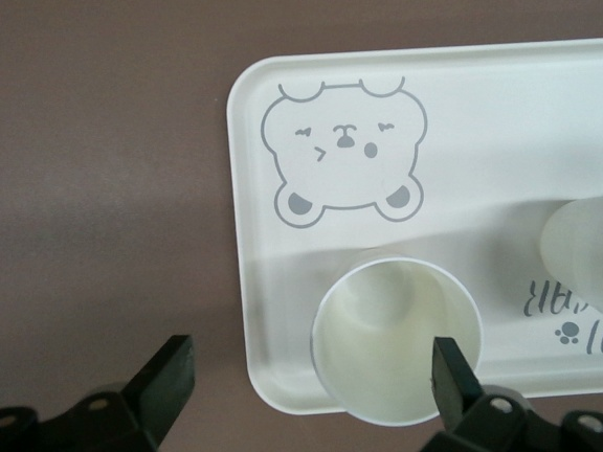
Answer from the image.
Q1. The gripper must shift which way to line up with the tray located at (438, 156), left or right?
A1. right

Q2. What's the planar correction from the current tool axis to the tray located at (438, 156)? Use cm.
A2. 7.3 to the right; 8.5 up

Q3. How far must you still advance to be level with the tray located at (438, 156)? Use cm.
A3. 9.9

